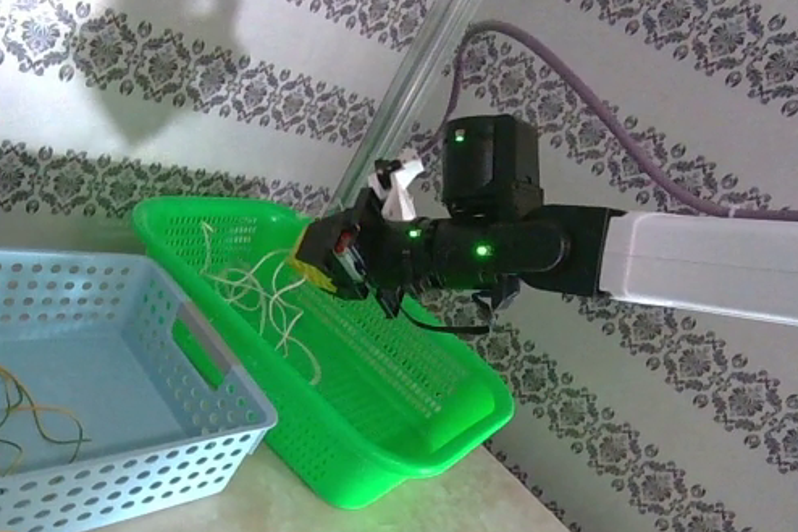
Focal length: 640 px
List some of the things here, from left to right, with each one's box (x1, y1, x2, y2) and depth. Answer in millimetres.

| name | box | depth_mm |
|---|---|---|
| green plastic basket | [134, 197, 514, 508] | 700 |
| white cable | [200, 222, 321, 385] | 732 |

